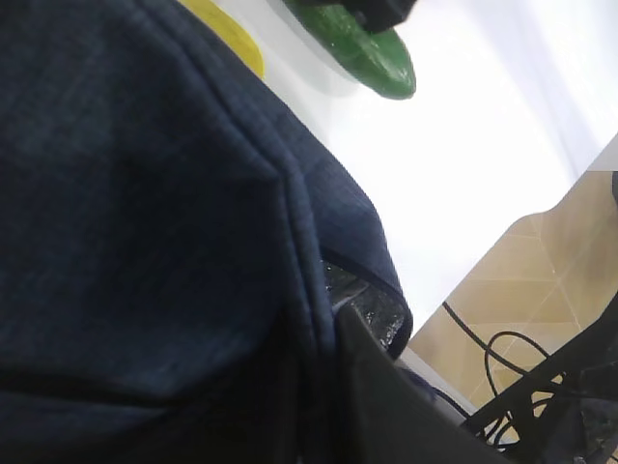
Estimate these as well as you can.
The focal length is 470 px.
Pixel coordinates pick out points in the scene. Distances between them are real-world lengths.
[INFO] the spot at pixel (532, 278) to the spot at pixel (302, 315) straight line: 1.713 meters
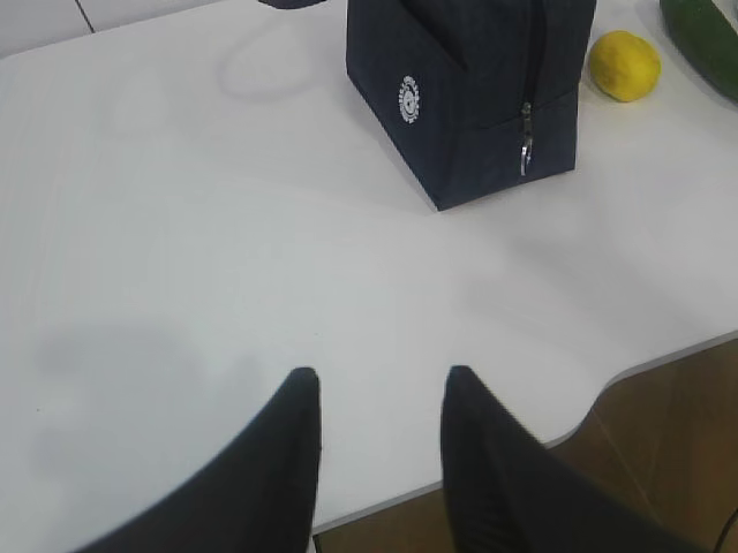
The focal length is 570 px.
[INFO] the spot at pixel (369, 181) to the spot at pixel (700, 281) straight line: 0.262 meters
